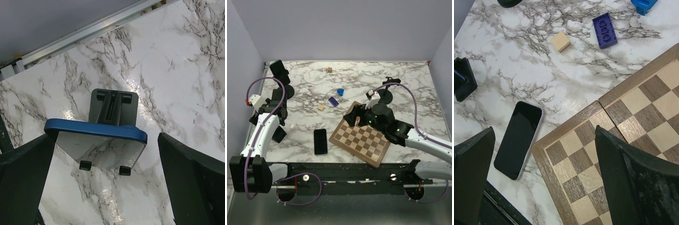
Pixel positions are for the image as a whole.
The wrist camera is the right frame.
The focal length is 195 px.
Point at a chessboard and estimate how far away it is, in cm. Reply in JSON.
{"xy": [640, 101], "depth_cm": 27.8}
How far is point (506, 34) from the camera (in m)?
0.487
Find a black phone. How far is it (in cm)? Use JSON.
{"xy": [519, 139], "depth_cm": 37.7}
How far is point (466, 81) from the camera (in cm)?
46.9
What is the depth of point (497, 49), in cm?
48.8
